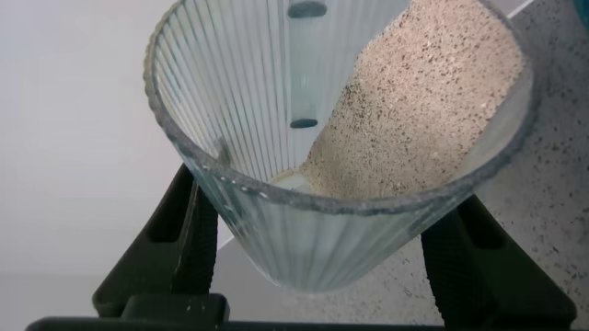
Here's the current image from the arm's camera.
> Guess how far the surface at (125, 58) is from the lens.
34.6 cm
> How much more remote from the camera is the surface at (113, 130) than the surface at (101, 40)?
9.3 cm
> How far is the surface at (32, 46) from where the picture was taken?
32.6 cm
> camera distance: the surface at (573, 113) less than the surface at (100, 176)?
yep
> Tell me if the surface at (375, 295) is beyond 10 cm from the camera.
yep
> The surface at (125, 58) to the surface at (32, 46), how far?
9.5 cm
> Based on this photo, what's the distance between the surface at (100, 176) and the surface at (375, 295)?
45.5 cm
